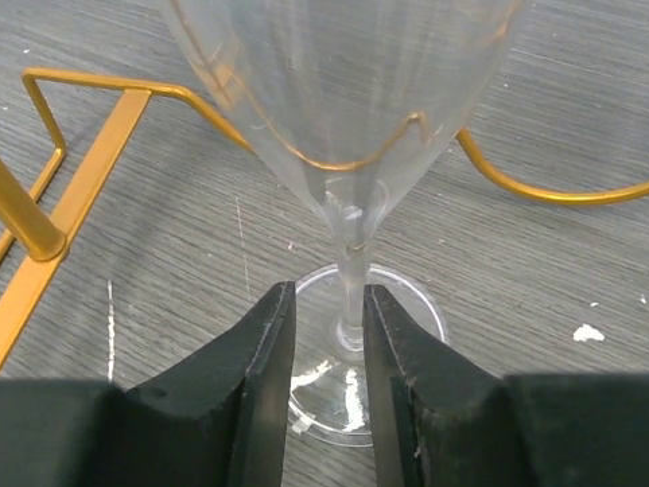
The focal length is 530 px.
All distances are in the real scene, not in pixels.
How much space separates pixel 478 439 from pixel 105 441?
2.7 centimetres

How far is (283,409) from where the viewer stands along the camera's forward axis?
0.112m

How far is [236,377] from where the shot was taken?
3.25 inches

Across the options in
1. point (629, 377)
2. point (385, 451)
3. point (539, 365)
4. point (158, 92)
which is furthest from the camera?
point (158, 92)

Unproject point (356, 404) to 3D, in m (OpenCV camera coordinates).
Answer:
(0.011, 0.055, 0.181)

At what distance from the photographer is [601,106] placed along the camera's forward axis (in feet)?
0.811

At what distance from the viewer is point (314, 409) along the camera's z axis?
18.1cm

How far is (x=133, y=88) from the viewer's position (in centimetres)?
20.4

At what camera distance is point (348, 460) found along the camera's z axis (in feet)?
0.565

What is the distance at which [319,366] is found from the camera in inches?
7.45

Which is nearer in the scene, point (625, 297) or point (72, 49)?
point (625, 297)

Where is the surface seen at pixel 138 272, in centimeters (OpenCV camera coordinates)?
(-7.5, 1.2, 21.5)

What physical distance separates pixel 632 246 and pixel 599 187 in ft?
0.099

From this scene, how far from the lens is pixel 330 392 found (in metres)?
0.184

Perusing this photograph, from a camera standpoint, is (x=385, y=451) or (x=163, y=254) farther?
(x=163, y=254)

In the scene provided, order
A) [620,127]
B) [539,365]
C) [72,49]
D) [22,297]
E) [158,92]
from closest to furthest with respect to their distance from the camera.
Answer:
[22,297] < [539,365] < [158,92] < [620,127] < [72,49]

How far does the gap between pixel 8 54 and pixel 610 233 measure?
1.057 feet

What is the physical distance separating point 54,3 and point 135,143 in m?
0.141

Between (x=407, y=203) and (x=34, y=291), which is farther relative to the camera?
(x=407, y=203)

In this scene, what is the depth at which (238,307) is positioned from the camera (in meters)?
0.204

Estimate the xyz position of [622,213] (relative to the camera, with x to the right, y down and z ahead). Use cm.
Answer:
(12.4, -1.3, 21.5)

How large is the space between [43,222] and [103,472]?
14.2cm
